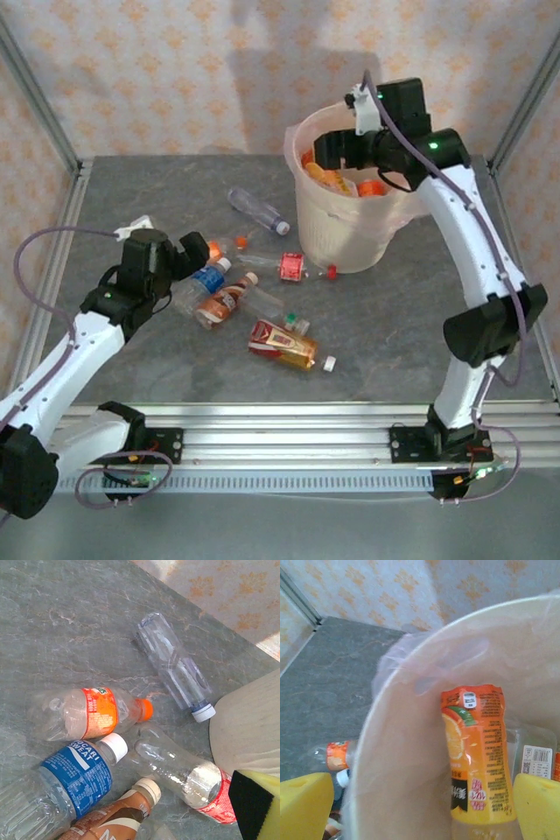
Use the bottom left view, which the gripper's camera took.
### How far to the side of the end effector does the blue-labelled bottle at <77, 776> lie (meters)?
left by 0.029

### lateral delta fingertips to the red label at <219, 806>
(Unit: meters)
right by 0.131

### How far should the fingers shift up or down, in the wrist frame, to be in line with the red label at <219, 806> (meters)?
down by 0.173

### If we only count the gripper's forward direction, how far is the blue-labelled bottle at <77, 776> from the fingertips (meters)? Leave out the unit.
0.090

